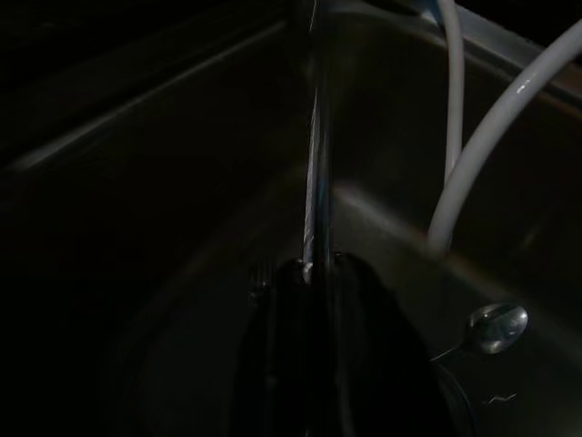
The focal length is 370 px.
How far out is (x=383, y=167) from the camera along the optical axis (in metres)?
0.35

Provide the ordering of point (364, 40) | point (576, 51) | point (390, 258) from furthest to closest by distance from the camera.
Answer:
point (390, 258)
point (364, 40)
point (576, 51)

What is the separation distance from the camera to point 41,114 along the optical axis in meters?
0.15

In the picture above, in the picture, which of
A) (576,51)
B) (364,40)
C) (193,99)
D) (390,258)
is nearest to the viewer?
(576,51)

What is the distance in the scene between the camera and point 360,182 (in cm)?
37.3

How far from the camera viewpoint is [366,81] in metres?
0.30

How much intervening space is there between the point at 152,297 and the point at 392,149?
24.6cm

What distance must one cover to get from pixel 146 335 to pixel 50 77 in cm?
22.0

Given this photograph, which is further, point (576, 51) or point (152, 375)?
point (152, 375)

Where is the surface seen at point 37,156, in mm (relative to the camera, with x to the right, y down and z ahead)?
(-111, -24, 162)

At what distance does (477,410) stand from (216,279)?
247mm

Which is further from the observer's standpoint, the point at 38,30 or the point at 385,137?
the point at 385,137

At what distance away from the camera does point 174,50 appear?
19.6cm

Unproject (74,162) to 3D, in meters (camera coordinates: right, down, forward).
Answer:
(-0.104, -0.023, 0.177)

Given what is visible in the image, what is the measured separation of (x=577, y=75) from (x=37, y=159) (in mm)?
323

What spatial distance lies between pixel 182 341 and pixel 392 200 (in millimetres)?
236

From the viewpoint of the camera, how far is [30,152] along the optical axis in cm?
15.9

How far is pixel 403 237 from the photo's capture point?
1.221ft

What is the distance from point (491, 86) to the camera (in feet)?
0.87

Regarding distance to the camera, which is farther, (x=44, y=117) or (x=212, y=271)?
(x=212, y=271)

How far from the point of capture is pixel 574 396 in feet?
1.04

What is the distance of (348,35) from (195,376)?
11.72 inches

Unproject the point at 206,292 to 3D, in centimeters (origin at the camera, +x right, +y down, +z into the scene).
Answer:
(-7.5, 7.4, 33.2)
